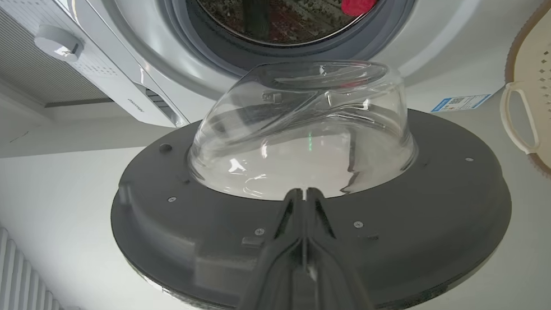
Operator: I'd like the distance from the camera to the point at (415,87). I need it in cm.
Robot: approximately 51.5 centimetres
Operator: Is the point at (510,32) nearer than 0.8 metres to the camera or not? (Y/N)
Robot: Y
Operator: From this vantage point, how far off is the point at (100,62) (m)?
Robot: approximately 0.415 metres
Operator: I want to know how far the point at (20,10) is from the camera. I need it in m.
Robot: approximately 0.327 metres
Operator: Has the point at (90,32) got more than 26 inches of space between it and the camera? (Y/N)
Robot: N
